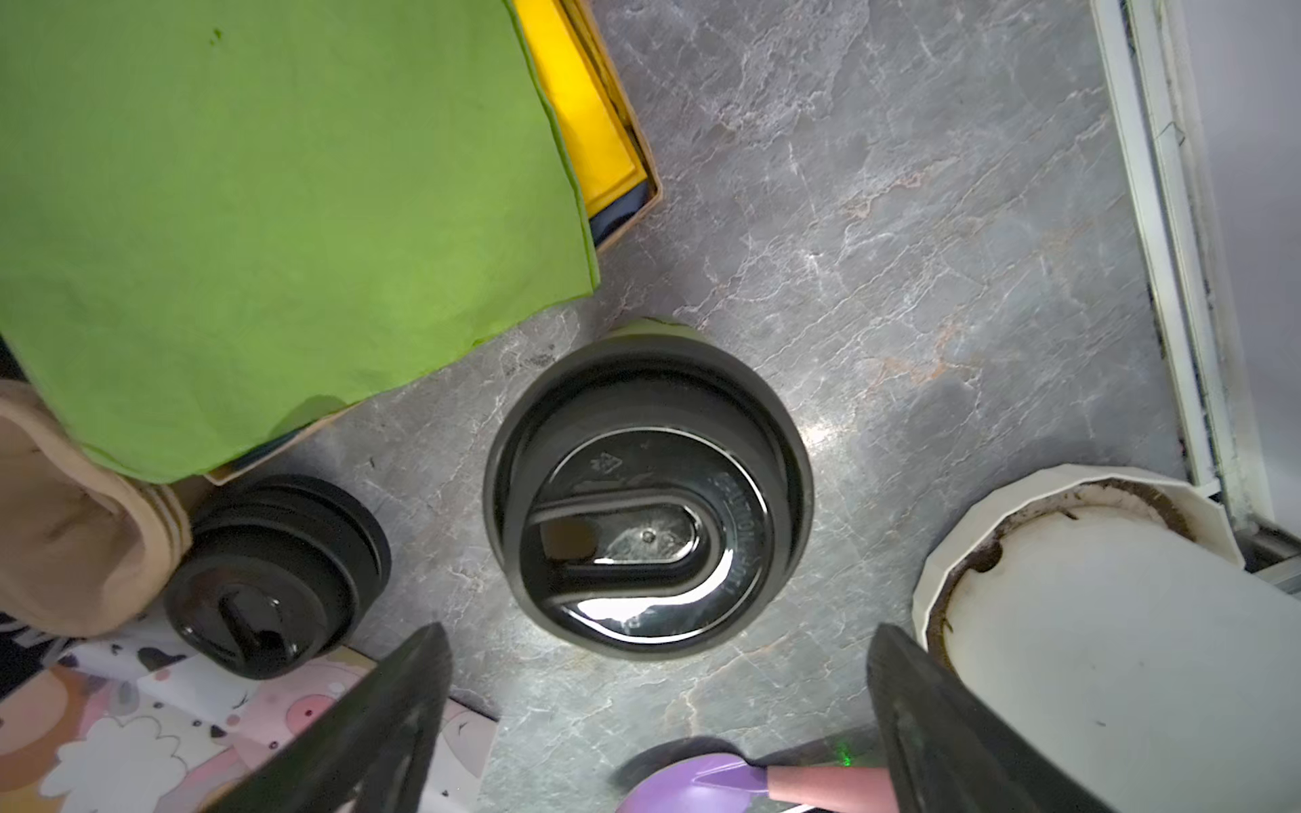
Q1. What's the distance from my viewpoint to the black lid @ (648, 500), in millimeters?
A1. ~104 mm

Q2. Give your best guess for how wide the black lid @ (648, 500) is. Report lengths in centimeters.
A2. ~7.5 cm

